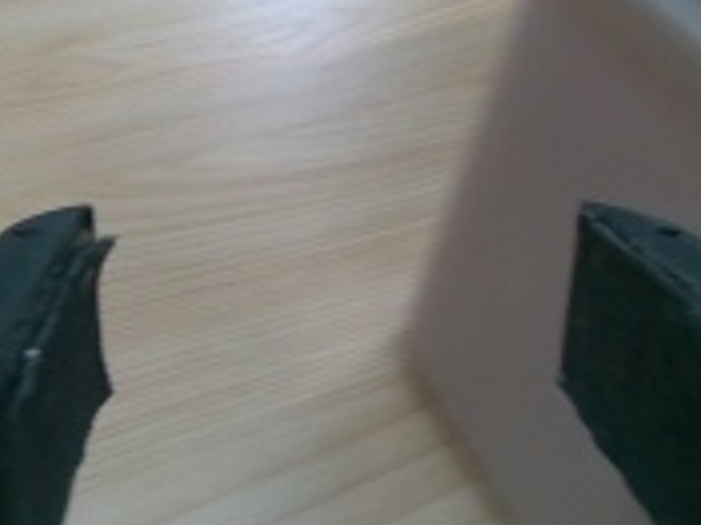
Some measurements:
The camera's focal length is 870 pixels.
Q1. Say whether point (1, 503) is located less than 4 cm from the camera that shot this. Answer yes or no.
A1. no

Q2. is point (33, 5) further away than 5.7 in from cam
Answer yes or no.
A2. yes

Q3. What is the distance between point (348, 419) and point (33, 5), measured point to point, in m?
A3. approx 0.190 m

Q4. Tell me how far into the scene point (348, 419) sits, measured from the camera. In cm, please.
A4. 22.1 cm, roughly.

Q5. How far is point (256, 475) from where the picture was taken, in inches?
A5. Roughly 8.2 in.

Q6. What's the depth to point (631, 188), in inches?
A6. The depth is 6.1 in.

